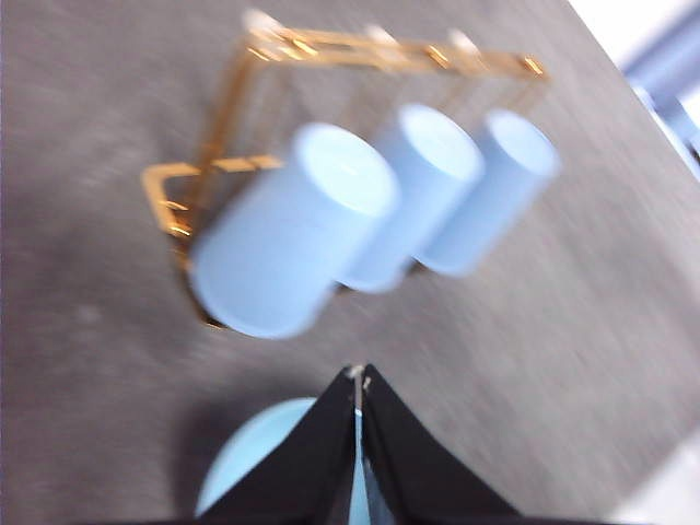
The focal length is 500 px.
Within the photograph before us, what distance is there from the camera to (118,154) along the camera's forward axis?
1.172 feet

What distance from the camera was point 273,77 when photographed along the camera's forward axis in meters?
0.474

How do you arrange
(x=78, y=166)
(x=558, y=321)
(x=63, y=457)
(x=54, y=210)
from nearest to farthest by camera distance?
1. (x=63, y=457)
2. (x=54, y=210)
3. (x=78, y=166)
4. (x=558, y=321)

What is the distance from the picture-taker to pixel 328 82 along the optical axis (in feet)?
1.666

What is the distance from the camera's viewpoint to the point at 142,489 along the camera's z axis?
270 millimetres

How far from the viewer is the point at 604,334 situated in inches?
20.62

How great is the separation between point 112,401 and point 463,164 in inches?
9.55

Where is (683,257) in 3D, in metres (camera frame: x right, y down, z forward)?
(0.447, -0.007, 0.687)

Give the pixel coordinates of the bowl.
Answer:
(257, 461)

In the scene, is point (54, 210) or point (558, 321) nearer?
point (54, 210)

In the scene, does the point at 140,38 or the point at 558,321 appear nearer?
the point at 140,38

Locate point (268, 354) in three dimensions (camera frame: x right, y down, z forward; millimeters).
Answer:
(-61, 63, 339)

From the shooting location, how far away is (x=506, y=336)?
0.455m

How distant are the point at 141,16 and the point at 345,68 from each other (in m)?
0.201

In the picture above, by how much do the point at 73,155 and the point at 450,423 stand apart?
332 mm

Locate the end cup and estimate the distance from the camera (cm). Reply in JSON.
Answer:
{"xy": [290, 246], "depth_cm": 24.7}

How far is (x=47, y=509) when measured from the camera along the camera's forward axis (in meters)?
0.247

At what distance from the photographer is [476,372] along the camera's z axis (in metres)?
0.418

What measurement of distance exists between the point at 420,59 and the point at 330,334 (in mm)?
197
